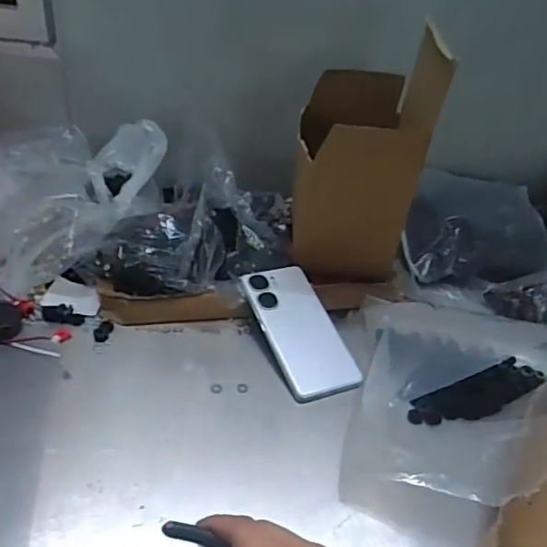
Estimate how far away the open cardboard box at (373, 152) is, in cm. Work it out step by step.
Edges: (426, 20), (343, 281)
True size across the line of sight ≈ 32.0 cm
Size in the image = √((426 − 343)² + (281 − 20)²) = 274 px
Focal length ≈ 540 px
Distance from the camera = focal length × true size ÷ size in the image = 540 × 32.0 ÷ 274 = 63.1 cm
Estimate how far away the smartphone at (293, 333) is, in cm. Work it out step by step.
Edges: (269, 270), (331, 394)
True size across the line of sight ≈ 14.6 cm
Size in the image = √((331 − 269)² + (394 − 270)²) = 139 px
Distance from the camera = focal length × true size ÷ size in the image = 540 × 14.6 ÷ 139 = 56.7 cm
